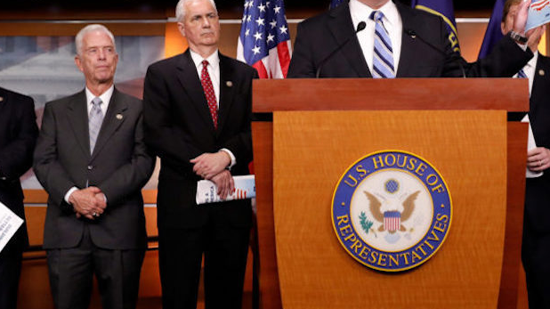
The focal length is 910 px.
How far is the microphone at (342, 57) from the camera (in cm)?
266.6
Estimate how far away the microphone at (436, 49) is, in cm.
265.6
